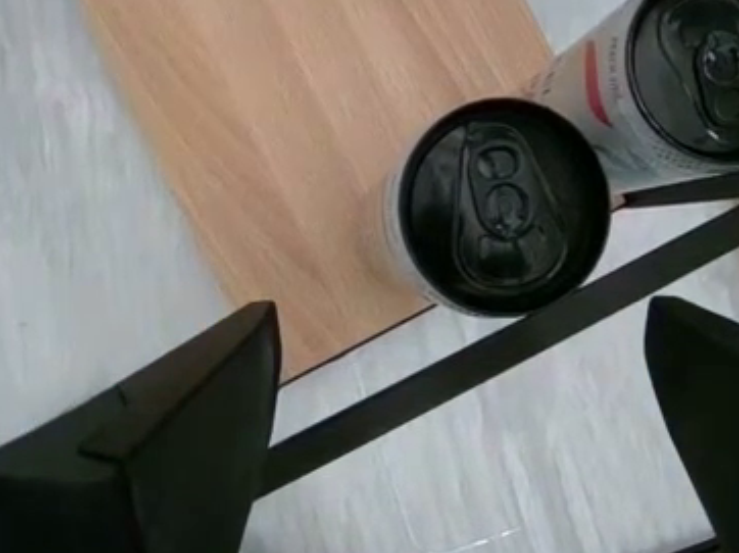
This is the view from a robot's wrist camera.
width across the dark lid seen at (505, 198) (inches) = 2.0
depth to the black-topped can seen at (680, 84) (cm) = 17.3
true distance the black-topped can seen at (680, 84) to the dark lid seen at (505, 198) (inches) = 2.3
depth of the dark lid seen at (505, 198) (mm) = 164
